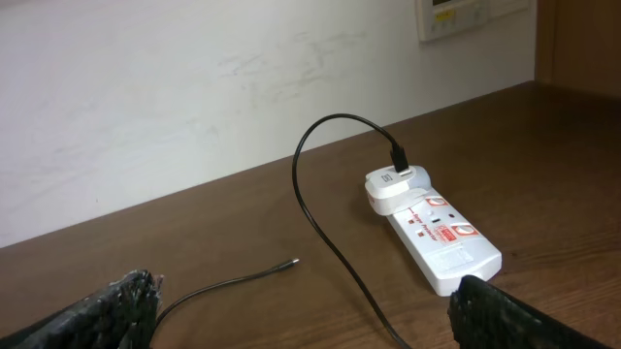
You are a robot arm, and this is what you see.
As seen in the photo, which lies farther from the camera: point (x=206, y=67) or the white power strip seen at (x=441, y=237)? Use a full sentence.
=> Of point (x=206, y=67) and the white power strip seen at (x=441, y=237), the more remote from the camera is point (x=206, y=67).
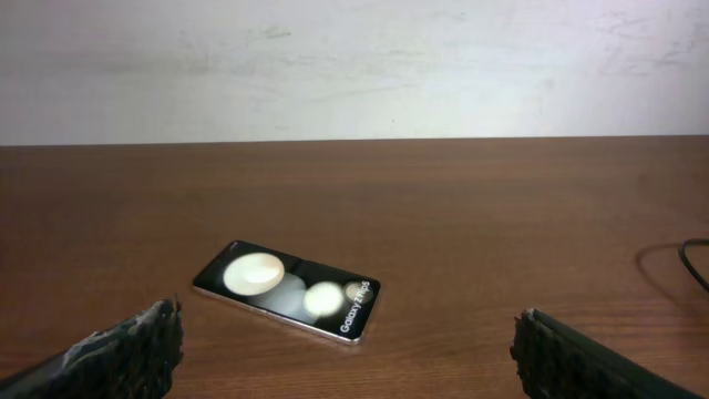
As seen in the photo, which lies farther from the camera: point (x=226, y=130) or the phone seen at (x=294, y=293)? Use a full sentence.
=> Of point (x=226, y=130) and the phone seen at (x=294, y=293), the more remote from the camera is point (x=226, y=130).
